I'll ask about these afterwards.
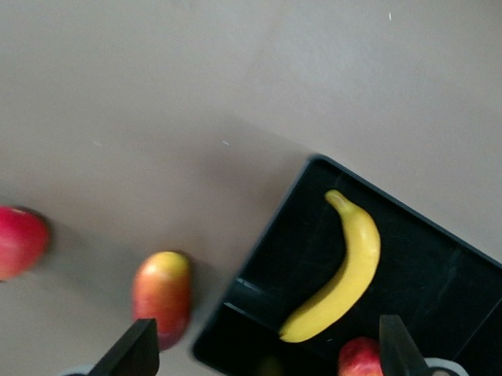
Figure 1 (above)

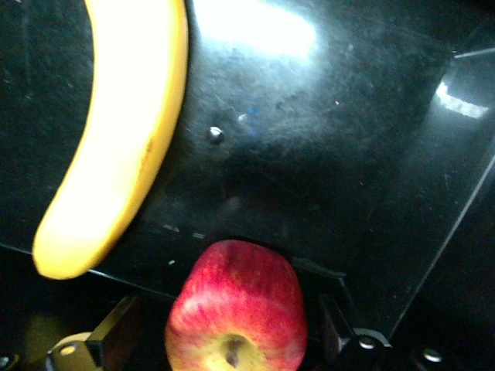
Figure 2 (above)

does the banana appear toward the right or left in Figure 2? left
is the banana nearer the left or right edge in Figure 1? right
